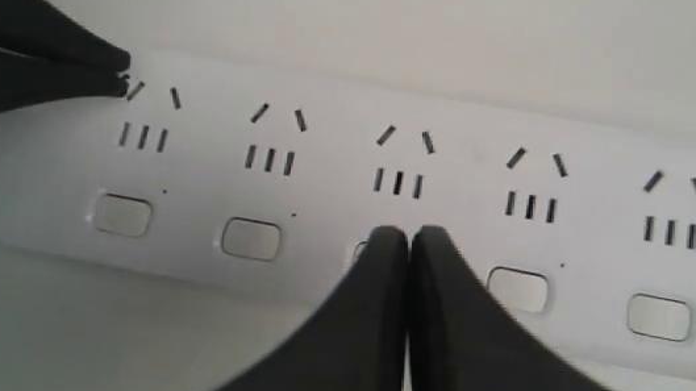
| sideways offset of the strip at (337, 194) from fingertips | 0.8 inches left |
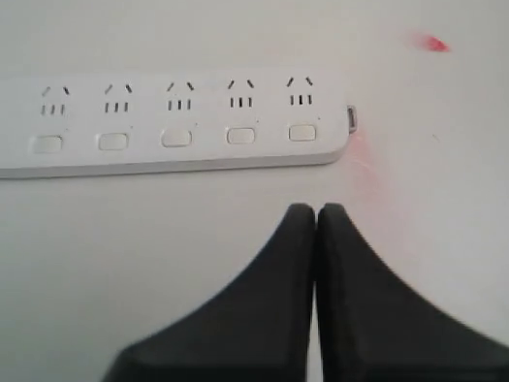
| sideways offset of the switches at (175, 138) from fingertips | 3.5 inches left |
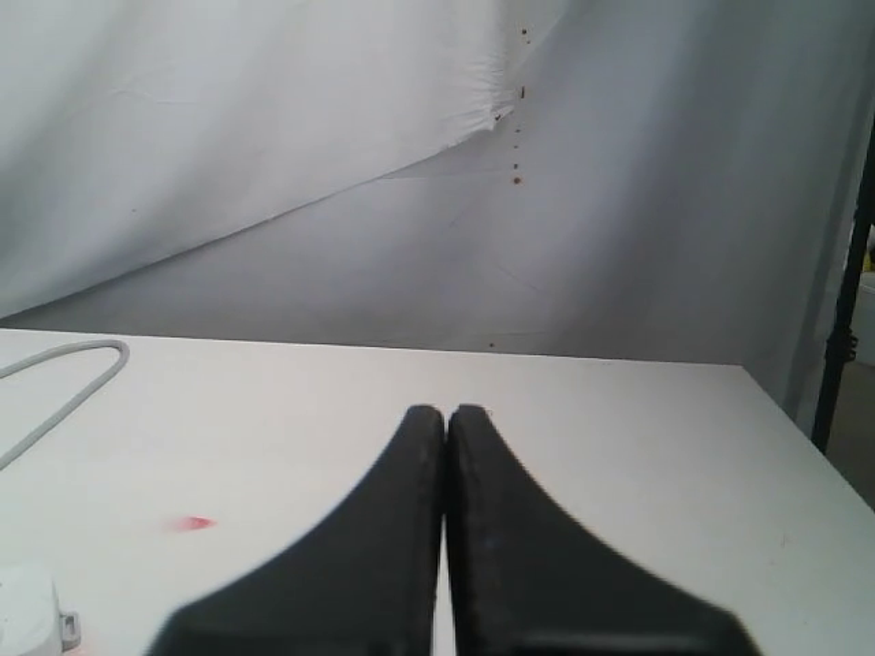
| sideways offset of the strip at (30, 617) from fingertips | 7.7 inches left |
